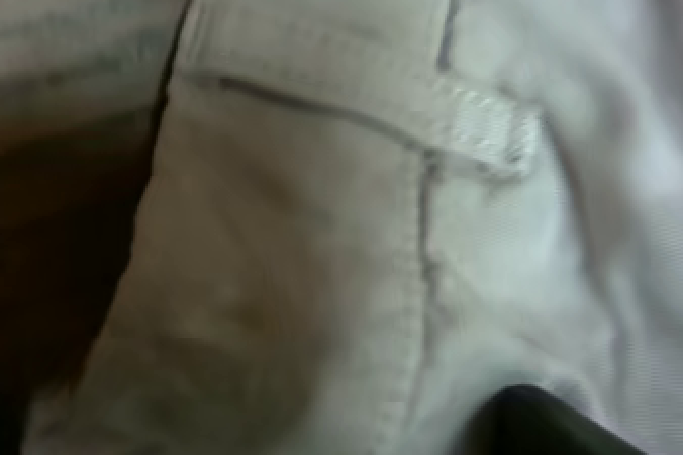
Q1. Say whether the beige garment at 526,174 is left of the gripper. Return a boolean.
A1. False

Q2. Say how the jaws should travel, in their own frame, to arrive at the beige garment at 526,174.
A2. 0.038 m right, 0.034 m up and 0.013 m forward

